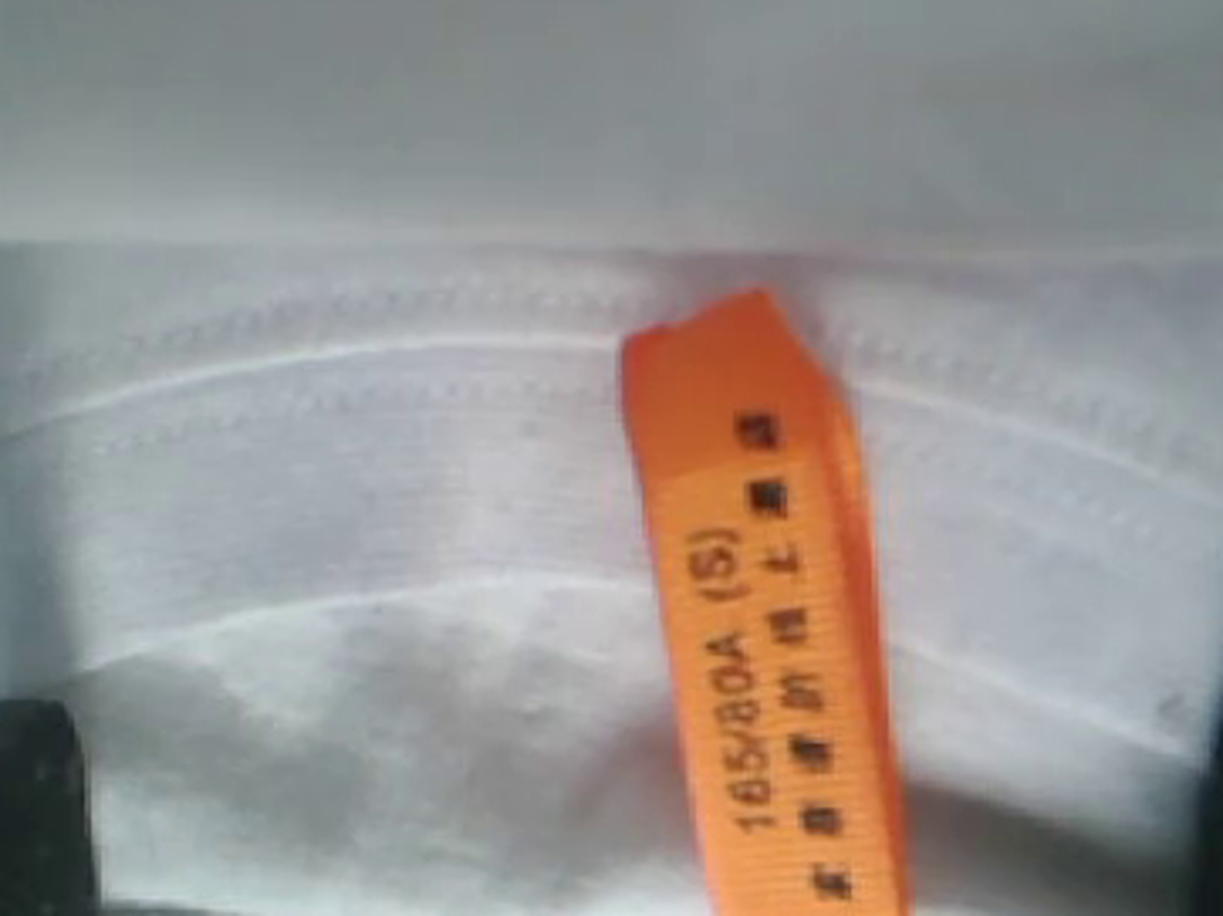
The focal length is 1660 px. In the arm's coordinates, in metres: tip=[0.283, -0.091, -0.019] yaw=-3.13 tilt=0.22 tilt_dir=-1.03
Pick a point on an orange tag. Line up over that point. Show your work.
Orange tag: pixel (768, 637)
Spot straight below the gripper: (641, 805)
Gap right in the picture: about 0.009 m
Gap up in the picture: about 0.016 m
Picture right, in the arm's axes = (cos(yaw), sin(yaw)) = (cos(-3.13), sin(-3.13)) = (-1.000, -0.012)
Picture up, in the arm's axes = (-sin(yaw), cos(yaw)) = (0.012, -1.000)
Move = gap right * picture right + gap up * picture up = 0.009 * (-1.000, -0.012) + 0.016 * (0.012, -1.000) = (-0.009, -0.016) m
Target = tip + move = (0.283, -0.091) + (-0.009, -0.016) = (0.274, -0.107) m
Distance to move = sqrt((-0.009)^2 + (-0.016)^2) = 0.018 m
Lined up to begin with (within 0.02 m)? 0.018 < 0.02, so yes
